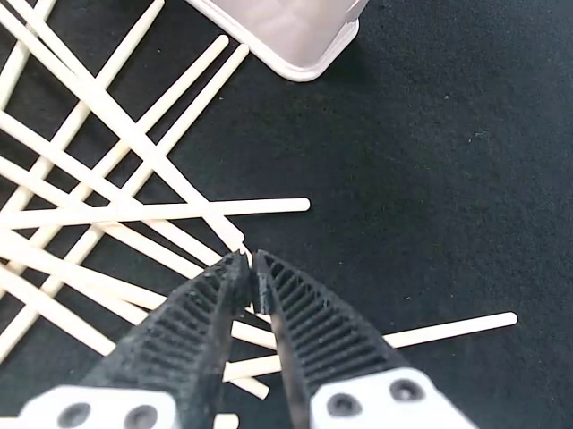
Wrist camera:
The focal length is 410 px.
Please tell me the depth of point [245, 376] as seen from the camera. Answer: 15.8 centimeters
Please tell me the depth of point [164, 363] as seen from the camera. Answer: 8.8 centimeters
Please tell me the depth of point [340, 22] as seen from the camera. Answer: 18.9 centimeters
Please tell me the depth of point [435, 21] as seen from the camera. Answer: 25.7 centimeters
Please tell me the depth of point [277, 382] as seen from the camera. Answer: 16.1 centimeters
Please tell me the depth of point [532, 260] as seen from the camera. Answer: 21.5 centimeters
